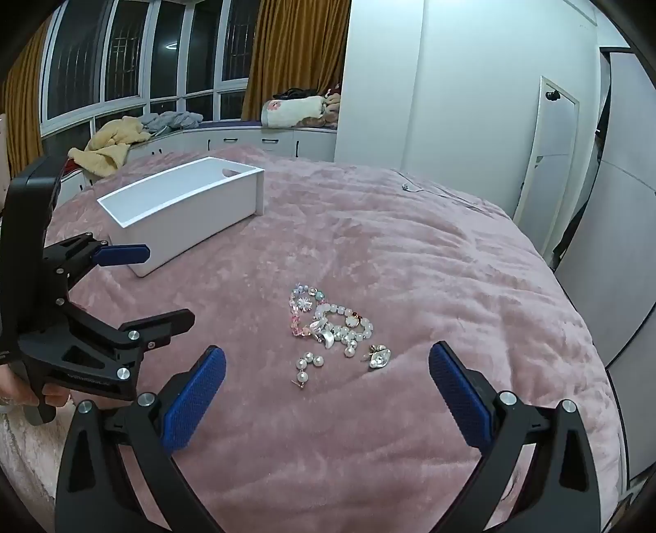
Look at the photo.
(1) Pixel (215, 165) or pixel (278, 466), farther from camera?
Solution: pixel (215, 165)
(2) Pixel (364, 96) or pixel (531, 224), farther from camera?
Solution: pixel (531, 224)
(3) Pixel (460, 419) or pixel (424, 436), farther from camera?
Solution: pixel (424, 436)
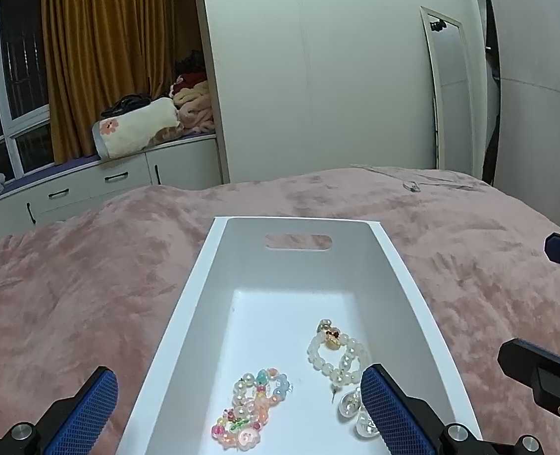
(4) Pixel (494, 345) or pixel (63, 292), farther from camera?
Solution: pixel (63, 292)
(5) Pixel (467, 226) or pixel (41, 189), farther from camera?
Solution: pixel (41, 189)
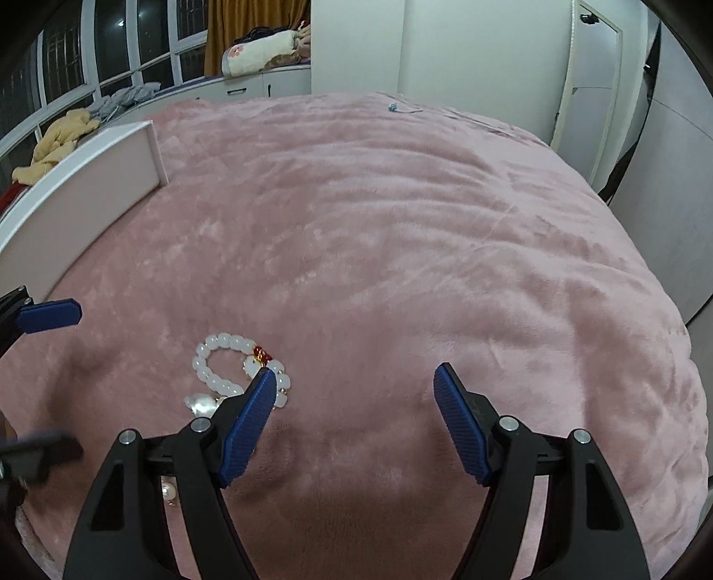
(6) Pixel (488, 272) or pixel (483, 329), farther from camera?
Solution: pixel (488, 272)
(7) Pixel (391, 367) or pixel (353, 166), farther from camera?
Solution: pixel (353, 166)
